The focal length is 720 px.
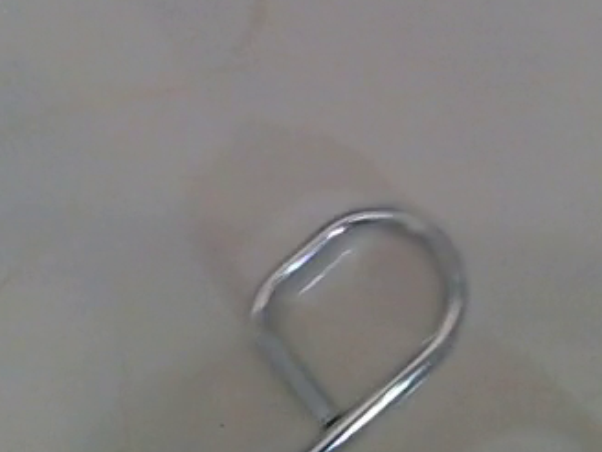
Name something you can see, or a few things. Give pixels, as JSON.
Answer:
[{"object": "bent chrome wire", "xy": [356, 322]}]

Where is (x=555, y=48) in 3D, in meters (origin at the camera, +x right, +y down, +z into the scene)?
(0.063, -0.044, 0.174)

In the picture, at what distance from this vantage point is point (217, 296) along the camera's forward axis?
0.18 m

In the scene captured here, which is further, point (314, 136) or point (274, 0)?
point (274, 0)

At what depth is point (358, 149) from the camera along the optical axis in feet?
0.59

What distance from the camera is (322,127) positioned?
18.7 cm

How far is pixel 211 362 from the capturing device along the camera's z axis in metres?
0.17

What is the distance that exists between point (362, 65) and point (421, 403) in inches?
3.54

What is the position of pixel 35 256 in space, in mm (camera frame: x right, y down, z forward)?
(-73, 8, 201)

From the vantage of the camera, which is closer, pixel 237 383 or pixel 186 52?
pixel 237 383

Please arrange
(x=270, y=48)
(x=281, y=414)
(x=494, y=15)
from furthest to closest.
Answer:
(x=270, y=48) > (x=494, y=15) > (x=281, y=414)

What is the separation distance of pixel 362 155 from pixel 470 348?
0.06 metres

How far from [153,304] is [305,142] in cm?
5.6

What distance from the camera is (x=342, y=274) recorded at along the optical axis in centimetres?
16.4

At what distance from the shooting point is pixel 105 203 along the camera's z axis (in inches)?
7.92

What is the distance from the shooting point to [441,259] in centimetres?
16.1

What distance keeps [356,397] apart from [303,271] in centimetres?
3.1

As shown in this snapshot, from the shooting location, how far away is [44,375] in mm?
184
